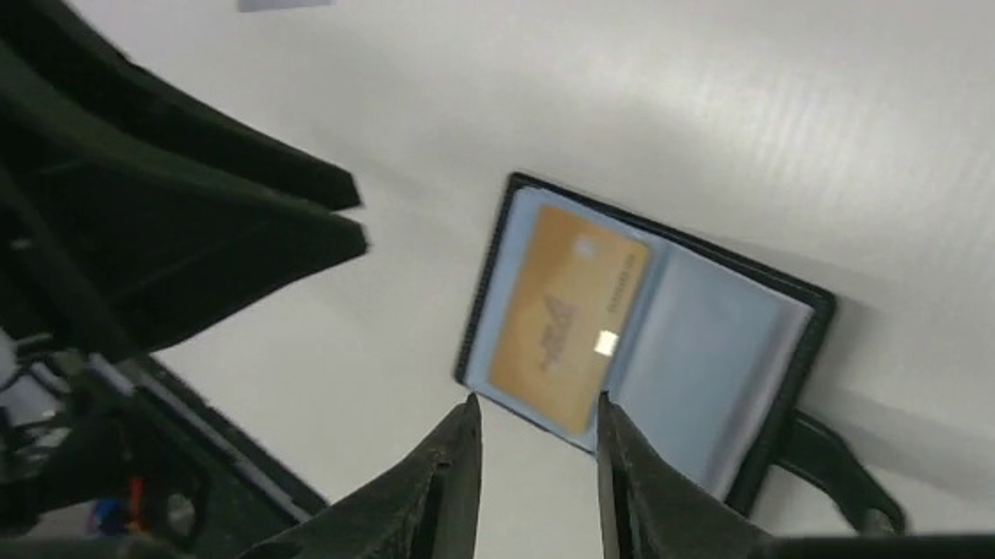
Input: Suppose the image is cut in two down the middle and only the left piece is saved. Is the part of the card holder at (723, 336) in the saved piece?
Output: No
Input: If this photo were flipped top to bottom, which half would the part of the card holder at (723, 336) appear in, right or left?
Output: Right
